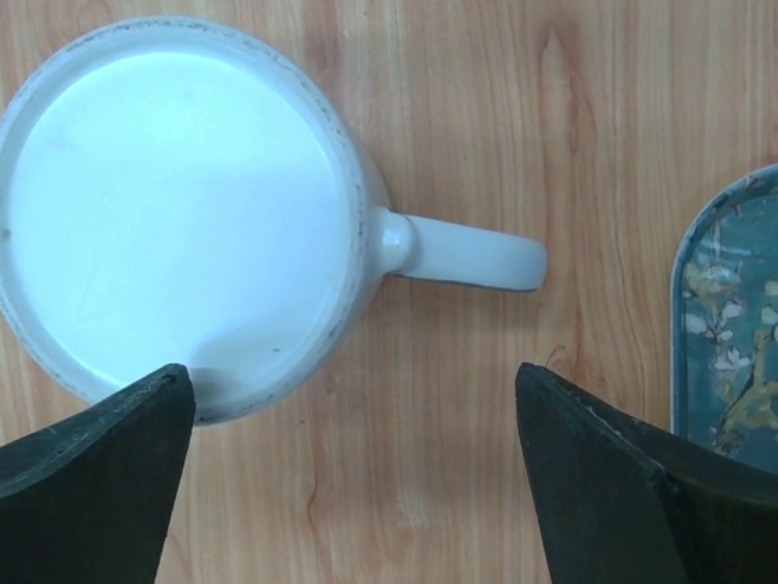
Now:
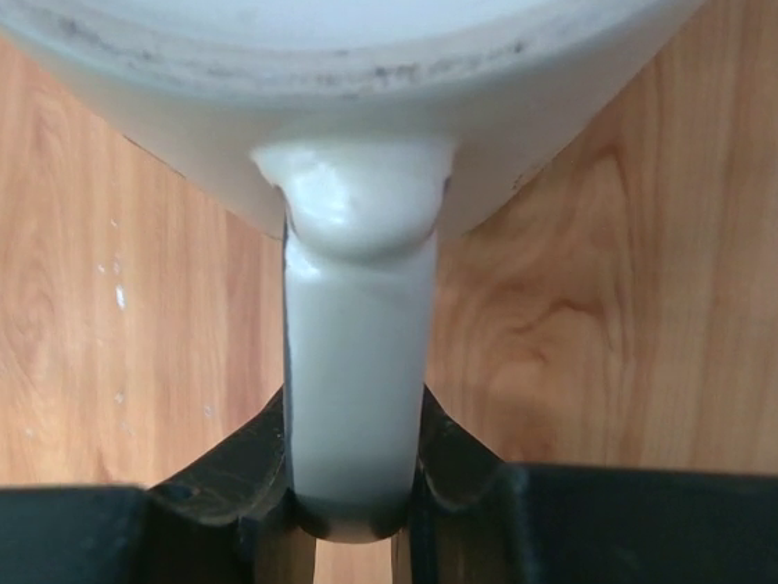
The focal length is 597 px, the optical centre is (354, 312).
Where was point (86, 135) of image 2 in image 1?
out of view
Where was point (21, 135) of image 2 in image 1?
out of view
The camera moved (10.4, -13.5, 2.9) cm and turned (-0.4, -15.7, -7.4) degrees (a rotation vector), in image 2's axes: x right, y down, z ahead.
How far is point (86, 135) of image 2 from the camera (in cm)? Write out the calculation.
In image 1: out of view, so can't triangulate
Estimated depth ≈ 21.6 cm
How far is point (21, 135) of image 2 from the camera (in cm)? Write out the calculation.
In image 1: out of view, so can't triangulate
Estimated depth ≈ 22.9 cm
